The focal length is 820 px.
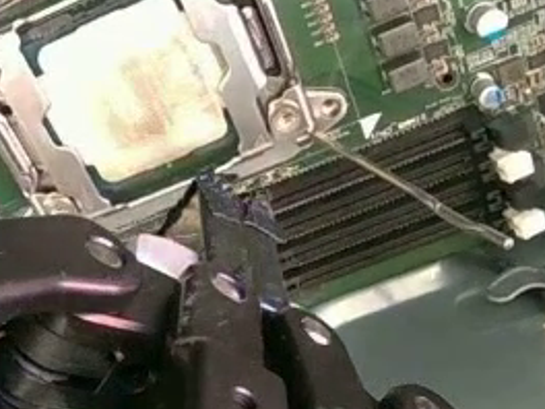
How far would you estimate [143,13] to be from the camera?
0.206m

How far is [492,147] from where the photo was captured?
0.781ft

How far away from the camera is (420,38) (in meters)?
0.228

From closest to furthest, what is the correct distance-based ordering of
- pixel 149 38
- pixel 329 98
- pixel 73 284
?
pixel 73 284
pixel 149 38
pixel 329 98

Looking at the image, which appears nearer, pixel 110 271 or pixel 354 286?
pixel 110 271

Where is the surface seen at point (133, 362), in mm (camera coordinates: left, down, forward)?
(19, 22, 111)

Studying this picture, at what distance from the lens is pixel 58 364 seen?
10.4cm

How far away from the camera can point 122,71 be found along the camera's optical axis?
0.213m

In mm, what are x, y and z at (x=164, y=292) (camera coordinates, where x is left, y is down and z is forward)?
(16, 13, 121)

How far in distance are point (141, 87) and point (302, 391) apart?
0.126m

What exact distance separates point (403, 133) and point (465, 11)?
36 mm

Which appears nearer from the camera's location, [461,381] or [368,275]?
[461,381]

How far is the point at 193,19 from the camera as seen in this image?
209mm

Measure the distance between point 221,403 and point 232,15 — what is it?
0.464ft

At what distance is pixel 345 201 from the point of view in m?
0.246

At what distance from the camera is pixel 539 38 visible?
0.234 metres

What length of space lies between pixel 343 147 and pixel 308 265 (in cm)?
4.0

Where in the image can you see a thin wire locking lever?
(399, 182)

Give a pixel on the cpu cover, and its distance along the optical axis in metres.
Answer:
(246, 7), 0.213 metres
